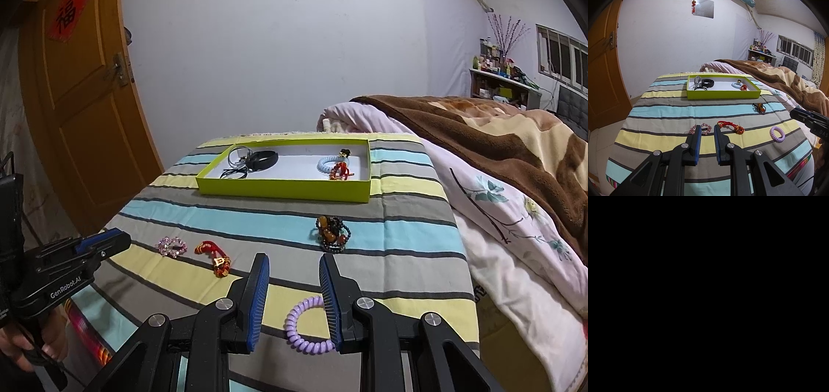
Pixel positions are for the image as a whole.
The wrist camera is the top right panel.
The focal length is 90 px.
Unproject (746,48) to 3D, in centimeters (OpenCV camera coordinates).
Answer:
(101.7, -143.0, 193.4)

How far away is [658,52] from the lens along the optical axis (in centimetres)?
97.0

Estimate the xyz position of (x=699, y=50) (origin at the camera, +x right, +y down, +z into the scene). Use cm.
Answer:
(-12.5, -84.9, 130.1)

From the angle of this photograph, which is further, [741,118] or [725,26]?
[725,26]

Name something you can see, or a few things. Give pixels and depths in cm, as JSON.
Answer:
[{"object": "green tray", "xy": [723, 95], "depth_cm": 30.2}]

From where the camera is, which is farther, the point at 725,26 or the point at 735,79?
the point at 725,26

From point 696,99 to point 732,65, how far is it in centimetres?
59.9

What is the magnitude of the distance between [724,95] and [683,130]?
0.176 metres

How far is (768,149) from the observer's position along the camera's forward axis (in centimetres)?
15.8

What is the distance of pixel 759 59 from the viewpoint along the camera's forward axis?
203.9 centimetres

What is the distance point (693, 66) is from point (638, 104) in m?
1.292

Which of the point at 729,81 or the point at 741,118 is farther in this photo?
the point at 729,81

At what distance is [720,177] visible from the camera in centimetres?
12.1

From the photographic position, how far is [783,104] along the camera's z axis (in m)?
0.447

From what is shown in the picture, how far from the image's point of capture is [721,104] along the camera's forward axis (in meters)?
0.288

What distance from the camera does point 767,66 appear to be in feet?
3.956

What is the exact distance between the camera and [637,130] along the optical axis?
0.181m

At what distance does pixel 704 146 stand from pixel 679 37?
4.465ft
